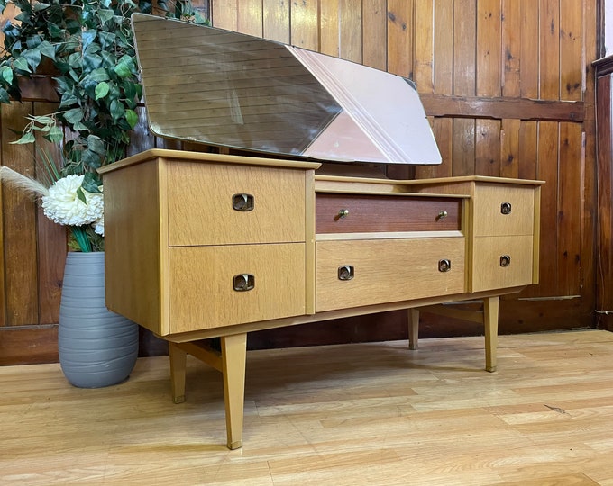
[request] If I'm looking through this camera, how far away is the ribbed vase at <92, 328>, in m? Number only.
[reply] 1.78
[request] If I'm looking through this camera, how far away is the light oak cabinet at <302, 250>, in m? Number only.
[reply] 1.46
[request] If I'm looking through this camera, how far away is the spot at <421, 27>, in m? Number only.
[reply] 2.35
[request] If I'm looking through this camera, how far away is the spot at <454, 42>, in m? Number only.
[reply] 2.39
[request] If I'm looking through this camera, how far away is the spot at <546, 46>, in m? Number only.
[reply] 2.52
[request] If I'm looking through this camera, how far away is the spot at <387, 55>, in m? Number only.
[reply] 2.32
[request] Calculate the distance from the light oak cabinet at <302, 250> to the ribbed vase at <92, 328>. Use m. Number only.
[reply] 0.83
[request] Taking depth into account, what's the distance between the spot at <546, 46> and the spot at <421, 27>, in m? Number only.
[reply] 0.66
